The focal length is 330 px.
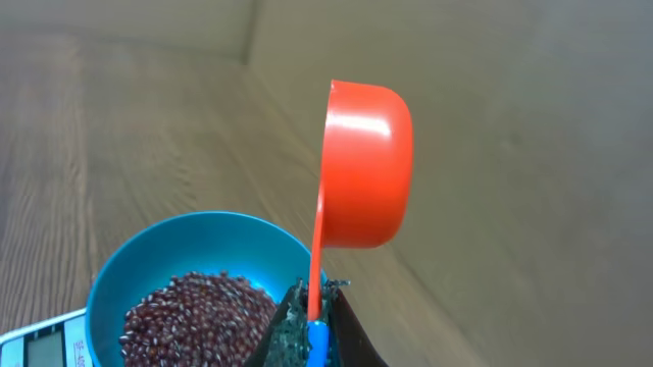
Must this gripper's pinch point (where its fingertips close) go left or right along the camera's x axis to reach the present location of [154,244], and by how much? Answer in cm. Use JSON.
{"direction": "left", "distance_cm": 13.8}

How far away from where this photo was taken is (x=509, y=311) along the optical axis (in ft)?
1.210

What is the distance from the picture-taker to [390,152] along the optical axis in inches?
3.81

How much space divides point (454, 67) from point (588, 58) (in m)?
0.136

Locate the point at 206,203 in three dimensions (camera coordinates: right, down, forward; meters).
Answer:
(-0.160, 0.029, 0.452)

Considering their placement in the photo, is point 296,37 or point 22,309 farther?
point 296,37

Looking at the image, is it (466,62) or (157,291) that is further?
(466,62)

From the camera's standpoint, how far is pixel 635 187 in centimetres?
28.3

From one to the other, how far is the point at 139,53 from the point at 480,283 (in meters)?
0.836

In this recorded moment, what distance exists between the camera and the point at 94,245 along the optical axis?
1.142ft

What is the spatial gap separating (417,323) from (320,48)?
49.5 centimetres

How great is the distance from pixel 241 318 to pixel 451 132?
0.321 meters

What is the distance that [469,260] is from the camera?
403 mm

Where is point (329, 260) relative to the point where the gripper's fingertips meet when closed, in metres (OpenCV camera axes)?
(0.007, 0.069, 0.347)

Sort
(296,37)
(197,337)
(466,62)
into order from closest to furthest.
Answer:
(197,337)
(466,62)
(296,37)

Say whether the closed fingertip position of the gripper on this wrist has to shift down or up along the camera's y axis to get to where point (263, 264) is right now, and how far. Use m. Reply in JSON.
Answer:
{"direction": "down", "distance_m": 0.044}

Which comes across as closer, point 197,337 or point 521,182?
point 197,337

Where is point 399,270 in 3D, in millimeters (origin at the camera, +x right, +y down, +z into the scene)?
(107, 126, 471)

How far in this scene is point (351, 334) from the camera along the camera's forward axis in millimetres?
65

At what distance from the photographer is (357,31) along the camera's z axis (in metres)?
0.542

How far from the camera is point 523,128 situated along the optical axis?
349 millimetres

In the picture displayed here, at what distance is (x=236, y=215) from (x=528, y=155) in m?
0.304

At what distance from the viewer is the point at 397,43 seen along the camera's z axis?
47.6 centimetres

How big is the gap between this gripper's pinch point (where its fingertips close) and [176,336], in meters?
0.210

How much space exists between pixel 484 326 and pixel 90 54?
859 mm

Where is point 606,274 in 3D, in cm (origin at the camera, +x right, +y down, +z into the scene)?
(25.8, 8.5, 30.0)

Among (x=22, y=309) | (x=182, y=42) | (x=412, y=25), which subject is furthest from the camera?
(x=182, y=42)
